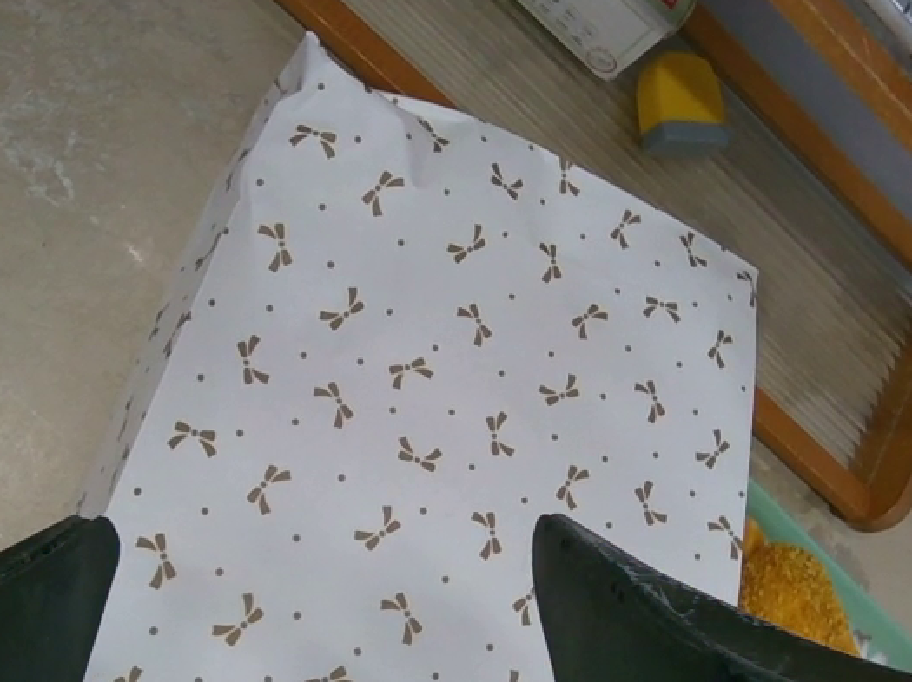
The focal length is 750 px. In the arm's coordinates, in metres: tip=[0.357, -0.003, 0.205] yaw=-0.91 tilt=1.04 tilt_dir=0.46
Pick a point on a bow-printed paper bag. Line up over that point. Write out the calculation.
Bow-printed paper bag: at (445, 361)
Spot straight below the gripper: (221, 530)
Error right in the image ~ 0.086 m
Error up in the image ~ 0.066 m
Image right, in the arm's axes = (cos(yaw), sin(yaw)) = (cos(-0.91), sin(-0.91)) = (0.614, -0.790)
Image up, in the arm's axes = (-sin(yaw), cos(yaw)) = (0.790, 0.614)
Move = error right * image right + error up * image up = 0.086 * (0.614, -0.790) + 0.066 * (0.790, 0.614) = (0.105, -0.027) m
New position = tip + move = (0.357, -0.003) + (0.105, -0.027) = (0.462, -0.030) m
Distance to move = sqrt(0.105**2 + (-0.027)**2) = 0.108 m
Lined up before the move (within 0.02 m)? 0.108 >= 0.02, so no
